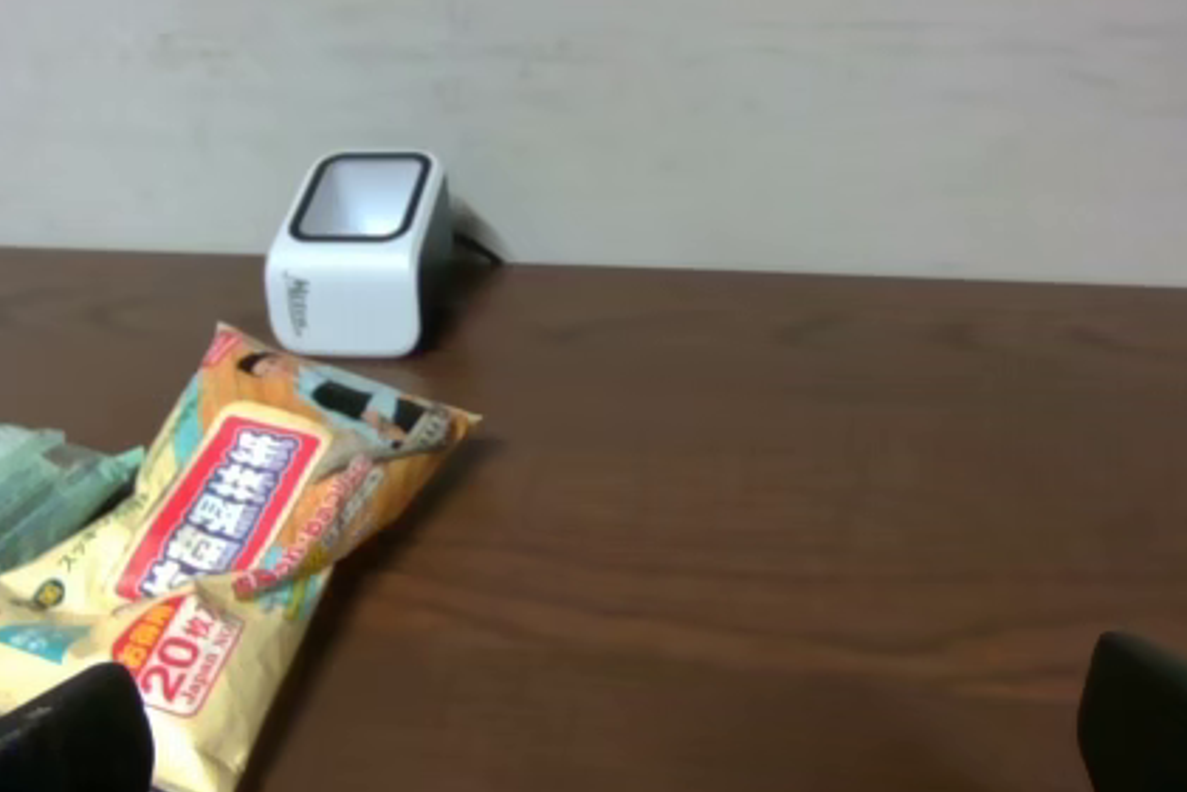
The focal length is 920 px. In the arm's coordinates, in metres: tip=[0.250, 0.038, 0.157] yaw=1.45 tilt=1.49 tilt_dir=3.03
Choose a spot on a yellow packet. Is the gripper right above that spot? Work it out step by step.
Yellow packet: pixel (224, 553)
Where the gripper would land: below the picture
Gap right in the picture ≈ -0.134 m
Gap up in the picture ≈ 0.182 m
Picture right, in the arm's axes = (cos(yaw), sin(yaw)) = (cos(1.45), sin(1.45)) = (0.121, 0.993)
Picture up, in the arm's axes = (-sin(yaw), cos(yaw)) = (-0.993, 0.121)
Move = gap right × picture right + gap up × picture up = -0.134 × (0.121, 0.993) + 0.182 × (-0.993, 0.121) = (-0.197, -0.111) m
Goal = tip + move = (0.250, 0.038) + (-0.197, -0.111) = (0.053, -0.073) m
Distance to move = √((-0.197)² + (-0.111)²) = 0.226 m
Lined up (within 0.02 m)? 0.226 ≥ 0.02, so no
